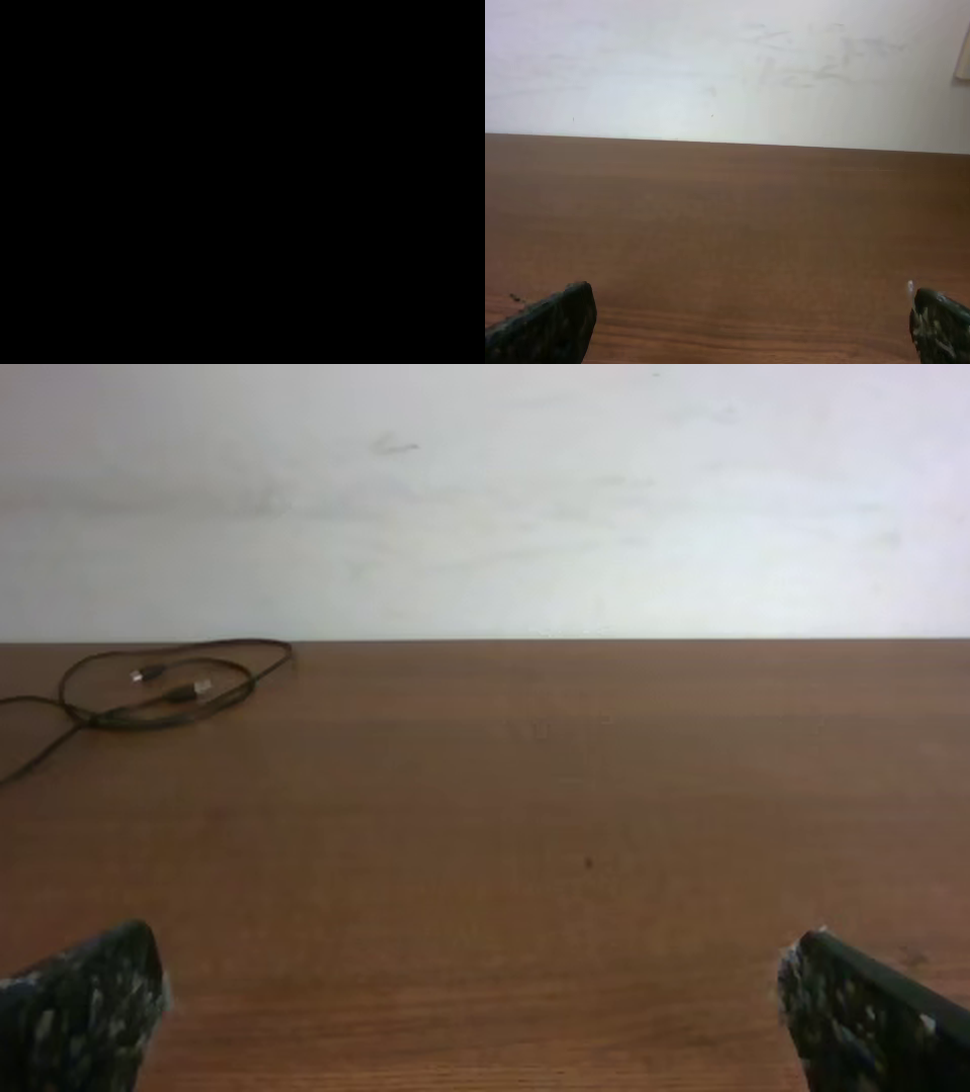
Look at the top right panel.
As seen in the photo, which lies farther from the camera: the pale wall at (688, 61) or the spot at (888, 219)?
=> the pale wall at (688, 61)
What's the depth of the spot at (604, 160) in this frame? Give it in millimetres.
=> 569 millimetres
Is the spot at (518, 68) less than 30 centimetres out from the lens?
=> no
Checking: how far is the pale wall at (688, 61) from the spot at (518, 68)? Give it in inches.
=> 12.0 inches
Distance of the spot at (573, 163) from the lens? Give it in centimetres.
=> 55.5 centimetres
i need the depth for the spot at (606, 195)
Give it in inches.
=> 18.6 inches
